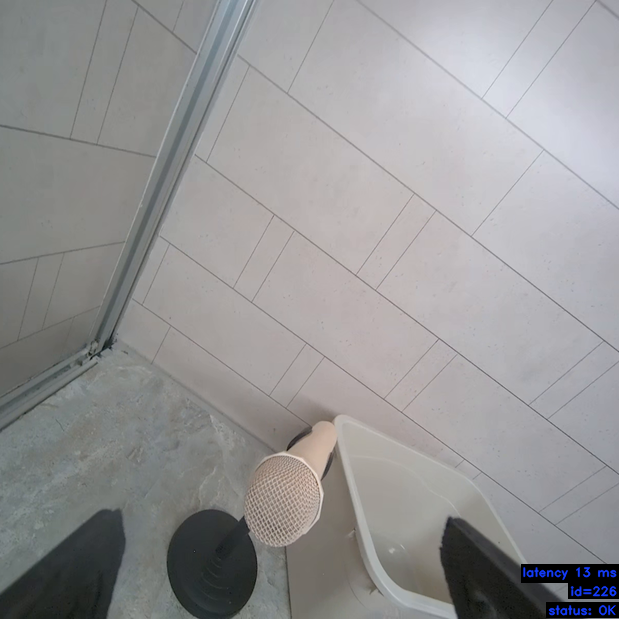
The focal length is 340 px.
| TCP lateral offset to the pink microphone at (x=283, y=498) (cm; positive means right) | -0.2 |
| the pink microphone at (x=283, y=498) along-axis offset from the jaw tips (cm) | 7.2 |
